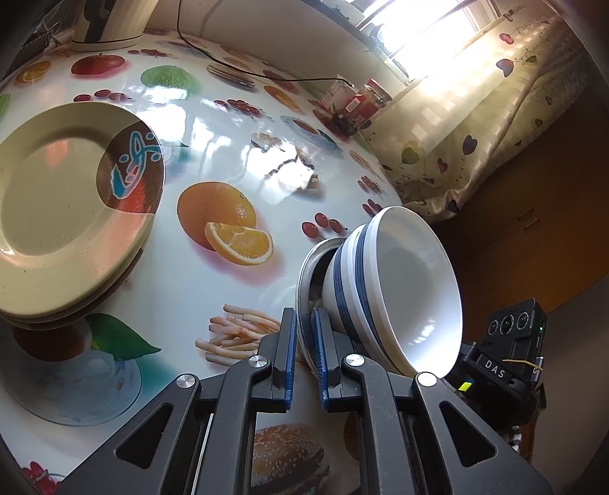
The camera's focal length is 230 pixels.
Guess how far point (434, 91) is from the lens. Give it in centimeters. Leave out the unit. 44.7
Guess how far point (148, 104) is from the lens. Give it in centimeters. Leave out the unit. 16.1
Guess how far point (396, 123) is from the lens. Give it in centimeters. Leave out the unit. 54.1
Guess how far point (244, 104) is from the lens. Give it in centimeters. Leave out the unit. 26.4
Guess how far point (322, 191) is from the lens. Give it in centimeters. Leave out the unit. 27.1
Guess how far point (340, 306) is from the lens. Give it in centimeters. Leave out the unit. 10.5
